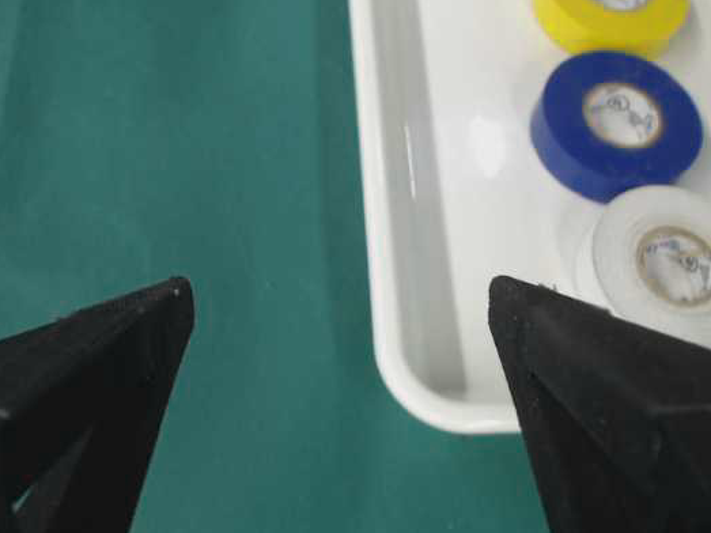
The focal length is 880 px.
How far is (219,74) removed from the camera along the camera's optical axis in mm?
400

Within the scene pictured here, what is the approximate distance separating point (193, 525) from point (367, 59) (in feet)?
0.641

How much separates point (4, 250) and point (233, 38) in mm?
143

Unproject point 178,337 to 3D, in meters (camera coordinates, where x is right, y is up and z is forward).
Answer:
(-0.029, -0.012, 0.147)

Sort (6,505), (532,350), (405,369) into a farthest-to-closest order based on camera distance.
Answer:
(405,369), (532,350), (6,505)

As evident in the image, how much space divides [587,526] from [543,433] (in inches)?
0.64

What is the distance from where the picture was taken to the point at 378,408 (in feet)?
1.099

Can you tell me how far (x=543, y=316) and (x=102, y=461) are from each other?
0.066m

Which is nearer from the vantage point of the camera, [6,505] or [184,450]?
[6,505]

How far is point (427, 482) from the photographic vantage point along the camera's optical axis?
324 mm

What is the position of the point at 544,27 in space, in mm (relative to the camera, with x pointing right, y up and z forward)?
(94, 119, 438)

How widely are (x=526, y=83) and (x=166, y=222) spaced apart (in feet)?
0.603

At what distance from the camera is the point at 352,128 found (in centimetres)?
39.5

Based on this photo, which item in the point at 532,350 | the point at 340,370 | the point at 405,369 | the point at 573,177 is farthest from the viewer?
the point at 573,177

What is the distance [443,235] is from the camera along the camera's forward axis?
14.79 inches

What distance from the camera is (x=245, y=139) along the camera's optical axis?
0.385 meters

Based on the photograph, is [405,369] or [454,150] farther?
[454,150]

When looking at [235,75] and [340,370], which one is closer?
[340,370]

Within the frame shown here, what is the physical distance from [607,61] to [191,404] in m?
0.244

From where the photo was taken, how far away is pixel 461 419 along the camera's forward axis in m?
0.295

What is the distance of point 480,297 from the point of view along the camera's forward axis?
0.365 m

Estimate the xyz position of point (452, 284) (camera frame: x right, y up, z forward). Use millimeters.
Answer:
(40, -8, 365)

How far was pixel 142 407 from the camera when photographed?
0.433 ft
